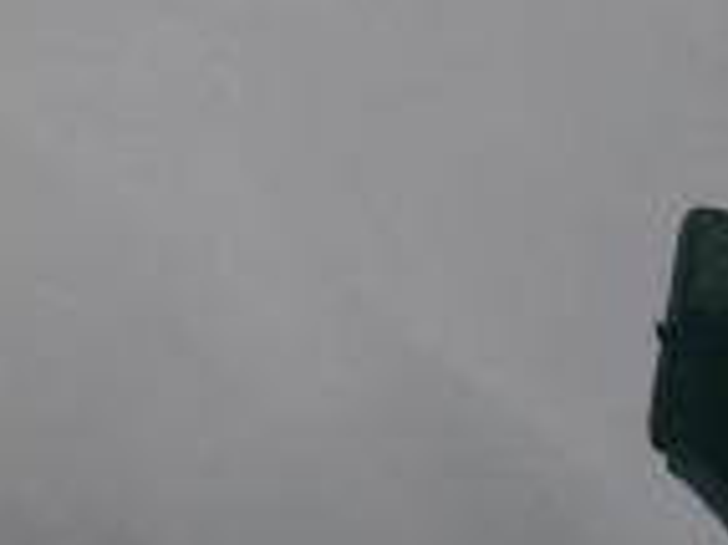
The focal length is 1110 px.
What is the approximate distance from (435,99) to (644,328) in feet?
0.178

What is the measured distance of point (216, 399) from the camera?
15.2 centimetres

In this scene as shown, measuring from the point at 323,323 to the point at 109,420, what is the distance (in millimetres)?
37

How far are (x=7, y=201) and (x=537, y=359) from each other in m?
0.083

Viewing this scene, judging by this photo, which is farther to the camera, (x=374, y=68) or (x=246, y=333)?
(x=374, y=68)

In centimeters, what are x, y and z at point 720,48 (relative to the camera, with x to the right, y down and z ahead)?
(7.1, -4.7, 24.4)

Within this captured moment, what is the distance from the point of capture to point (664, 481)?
0.555 ft

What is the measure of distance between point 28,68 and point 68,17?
0.053 feet

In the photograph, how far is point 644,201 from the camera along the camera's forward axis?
20.6 cm

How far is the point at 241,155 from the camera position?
0.183 meters

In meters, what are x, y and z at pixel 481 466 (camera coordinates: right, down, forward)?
(0.015, 0.026, 0.160)

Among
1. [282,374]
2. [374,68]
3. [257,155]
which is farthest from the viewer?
[374,68]

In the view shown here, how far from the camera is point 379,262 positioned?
0.582 ft

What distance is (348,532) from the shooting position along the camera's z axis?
0.147m

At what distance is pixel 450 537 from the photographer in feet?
0.497

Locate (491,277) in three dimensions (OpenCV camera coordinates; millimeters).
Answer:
(19, 0, 183)

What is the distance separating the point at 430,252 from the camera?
0.599ft

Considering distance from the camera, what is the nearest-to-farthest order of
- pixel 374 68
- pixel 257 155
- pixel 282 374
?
pixel 282 374
pixel 257 155
pixel 374 68

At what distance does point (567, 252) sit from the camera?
0.192 m

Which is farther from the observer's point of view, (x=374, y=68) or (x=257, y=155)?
(x=374, y=68)

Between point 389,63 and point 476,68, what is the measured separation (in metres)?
0.017

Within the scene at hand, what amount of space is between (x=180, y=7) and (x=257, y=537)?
104mm

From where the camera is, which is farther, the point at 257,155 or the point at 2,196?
the point at 257,155
